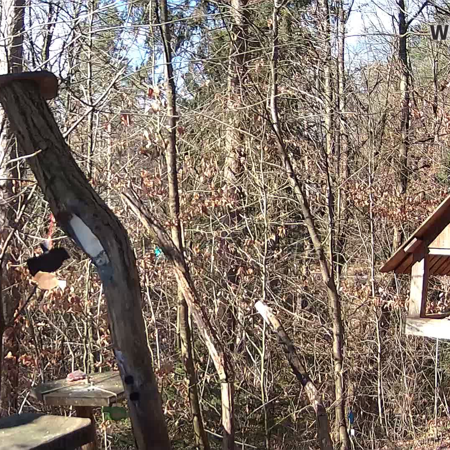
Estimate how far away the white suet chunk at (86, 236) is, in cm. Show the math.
Opposite edges: (72, 215), (100, 253)
Actual span ≈ 20.3 cm
Span in the image = sqrt((100 - 72)^2 + (253 - 215)^2) = 47 px
Focal length ≈ 670 px
Distance = focal length * actual span / span in the image = 670 * 20.3 / 47 = 289.4 cm
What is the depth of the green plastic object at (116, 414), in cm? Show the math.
Opposite edges: (103, 413), (127, 413)
Actual span ≈ 14.6 cm
Span in the image = 127 - 103 = 24 px
Distance = focal length * actual span / span in the image = 670 * 14.6 / 24 = 407.6 cm
